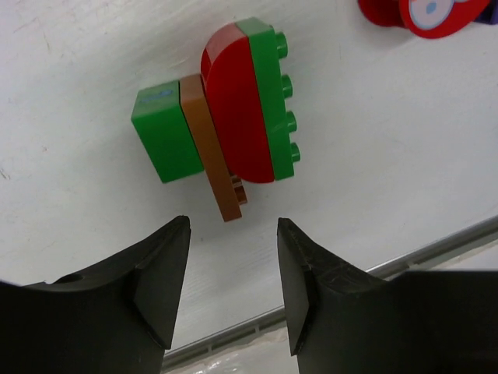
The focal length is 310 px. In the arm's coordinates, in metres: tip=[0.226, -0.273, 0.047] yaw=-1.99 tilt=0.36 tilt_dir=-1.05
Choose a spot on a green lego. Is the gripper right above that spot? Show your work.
Green lego: pixel (158, 118)
Spot straight below the gripper: (231, 220)
Gap right in the picture ≈ -0.027 m
Gap up in the picture ≈ 0.056 m
Picture right, in the arm's axes = (cos(yaw), sin(yaw)) = (cos(-1.99), sin(-1.99)) = (-0.407, -0.913)
Picture up, in the arm's axes = (-sin(yaw), cos(yaw)) = (0.913, -0.407)
Move = gap right × picture right + gap up × picture up = -0.027 × (-0.407, -0.913) + 0.056 × (0.913, -0.407) = (0.062, 0.002) m
Goal = tip + move = (0.226, -0.273) + (0.062, 0.002) = (0.288, -0.271) m
Distance to move = √(0.062² + 0.002²) = 0.062 m
Lined up (within 0.02 m)? 0.062 ≥ 0.02, so no
